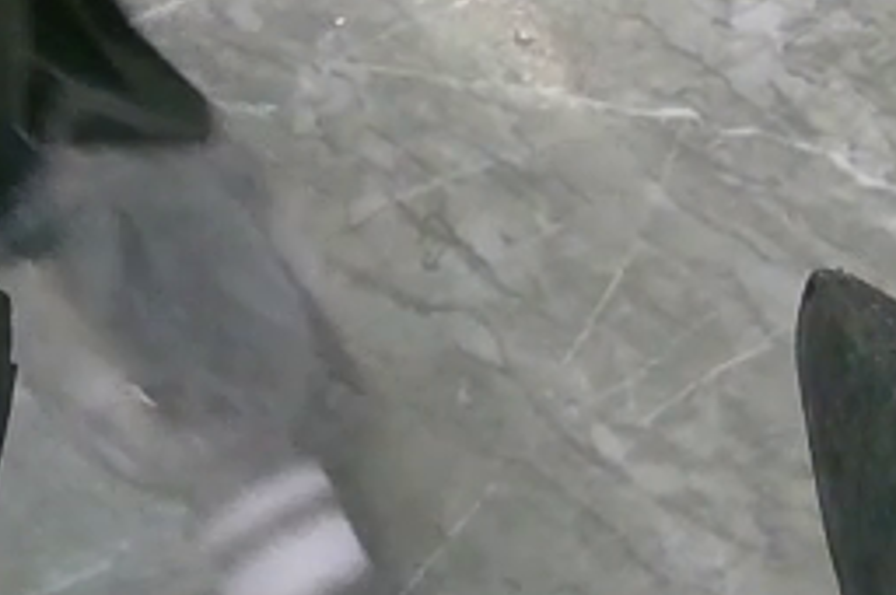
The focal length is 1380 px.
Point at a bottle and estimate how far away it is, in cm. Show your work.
Location: (169, 334)
Opposite edges: (78, 435), (327, 323)
Size in pixels = √((327 − 78)² + (435 − 323)²) = 273 px
Actual size ≈ 7.0 cm
Distance = focal length × actual size ÷ size in pixels = 1380 × 7.0 ÷ 273 = 35.4 cm
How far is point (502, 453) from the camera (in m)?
0.327
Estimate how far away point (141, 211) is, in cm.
35.5
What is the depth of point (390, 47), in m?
0.353
